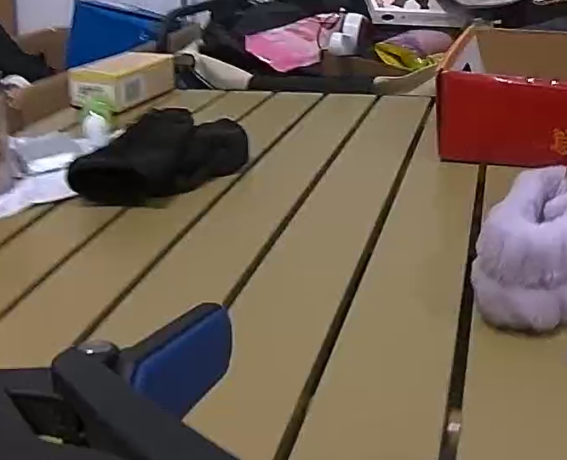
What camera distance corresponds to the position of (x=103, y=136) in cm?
55.7

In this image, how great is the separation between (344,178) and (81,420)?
0.39 m

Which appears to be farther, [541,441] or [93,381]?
[541,441]

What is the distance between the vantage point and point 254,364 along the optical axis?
281 millimetres

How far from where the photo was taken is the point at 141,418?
3.25 inches

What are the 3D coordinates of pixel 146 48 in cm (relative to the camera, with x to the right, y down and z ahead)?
(-24.9, -30.6, 106.9)

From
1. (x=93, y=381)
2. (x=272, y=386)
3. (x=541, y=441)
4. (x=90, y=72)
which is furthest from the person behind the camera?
(x=90, y=72)

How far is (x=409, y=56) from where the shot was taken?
0.77 meters

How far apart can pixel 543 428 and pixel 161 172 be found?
1.000 feet

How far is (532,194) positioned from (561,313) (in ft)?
0.20

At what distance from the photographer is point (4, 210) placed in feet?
1.49

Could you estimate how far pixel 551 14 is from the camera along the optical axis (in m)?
0.71

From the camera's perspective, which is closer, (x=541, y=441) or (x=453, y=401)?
(x=541, y=441)

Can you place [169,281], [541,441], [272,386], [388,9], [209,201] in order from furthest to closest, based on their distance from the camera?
[388,9]
[209,201]
[169,281]
[272,386]
[541,441]

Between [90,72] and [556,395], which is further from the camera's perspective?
[90,72]

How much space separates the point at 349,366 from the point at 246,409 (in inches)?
1.98

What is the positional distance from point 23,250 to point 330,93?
441 millimetres

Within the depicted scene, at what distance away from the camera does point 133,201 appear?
0.45 meters

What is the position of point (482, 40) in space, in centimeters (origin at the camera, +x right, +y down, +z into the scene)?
(21.1, -20.5, 64.2)

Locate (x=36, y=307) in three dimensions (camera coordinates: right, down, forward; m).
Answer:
(-0.139, 0.045, 0.334)

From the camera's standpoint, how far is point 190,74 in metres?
0.86

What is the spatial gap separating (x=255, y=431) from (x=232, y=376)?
0.04 m

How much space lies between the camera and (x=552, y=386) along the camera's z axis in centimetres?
24.3
